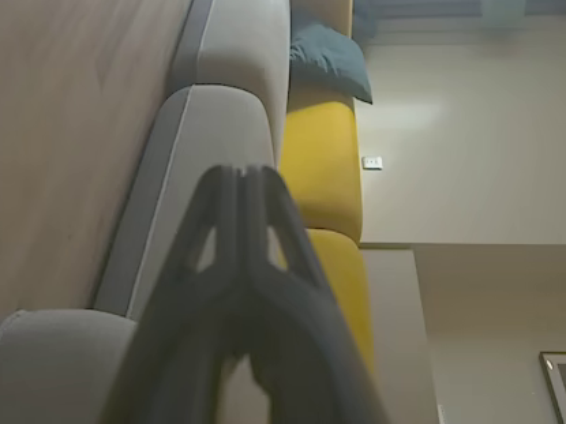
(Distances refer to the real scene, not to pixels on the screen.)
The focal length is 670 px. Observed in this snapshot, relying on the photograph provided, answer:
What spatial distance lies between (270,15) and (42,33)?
1171mm

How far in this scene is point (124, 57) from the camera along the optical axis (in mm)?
1585

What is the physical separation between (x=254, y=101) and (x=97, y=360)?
1.217 m

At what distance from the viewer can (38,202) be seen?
45.05 inches

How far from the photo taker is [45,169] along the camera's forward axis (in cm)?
117.0

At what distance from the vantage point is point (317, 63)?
2629 mm

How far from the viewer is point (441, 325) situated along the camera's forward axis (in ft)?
8.387

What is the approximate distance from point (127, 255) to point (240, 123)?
1.646ft

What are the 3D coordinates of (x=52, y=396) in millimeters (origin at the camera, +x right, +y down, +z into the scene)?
(-246, 192, 729)

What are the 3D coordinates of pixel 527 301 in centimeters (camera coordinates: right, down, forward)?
(91.7, 33.2, 263.2)

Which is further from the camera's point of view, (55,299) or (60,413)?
(55,299)

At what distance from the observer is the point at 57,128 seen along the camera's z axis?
47.57 inches

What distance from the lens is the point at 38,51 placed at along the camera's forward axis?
1104mm

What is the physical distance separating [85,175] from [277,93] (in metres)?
0.886

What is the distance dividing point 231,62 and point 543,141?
1652 millimetres

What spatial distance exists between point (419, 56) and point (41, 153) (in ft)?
8.729

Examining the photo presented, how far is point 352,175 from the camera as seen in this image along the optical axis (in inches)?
94.09

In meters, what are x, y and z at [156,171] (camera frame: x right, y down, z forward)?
(-0.313, -0.101, 1.605)

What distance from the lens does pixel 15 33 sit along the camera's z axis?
1.018m
